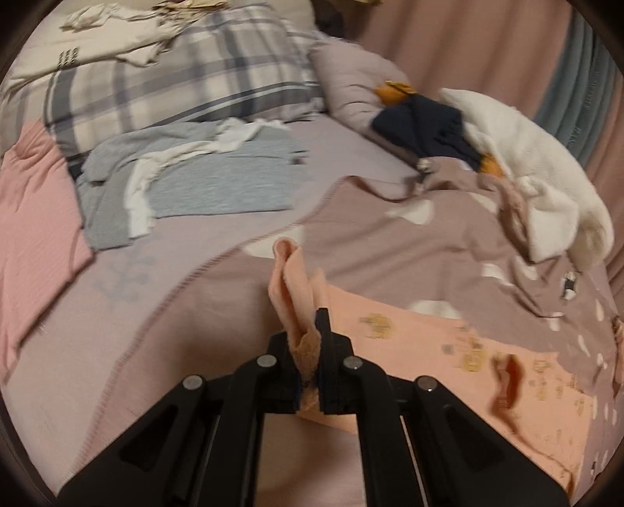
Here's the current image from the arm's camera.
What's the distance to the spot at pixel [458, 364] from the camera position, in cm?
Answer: approximately 17.4cm
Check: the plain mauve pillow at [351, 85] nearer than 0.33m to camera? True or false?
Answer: false
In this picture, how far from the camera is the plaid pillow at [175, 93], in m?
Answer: approximately 0.229m
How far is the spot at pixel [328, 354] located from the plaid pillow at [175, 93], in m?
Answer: approximately 0.353m
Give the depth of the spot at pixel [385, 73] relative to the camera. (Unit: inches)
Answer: approximately 20.9in
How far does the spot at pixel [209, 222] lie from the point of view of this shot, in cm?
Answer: approximately 22.7cm
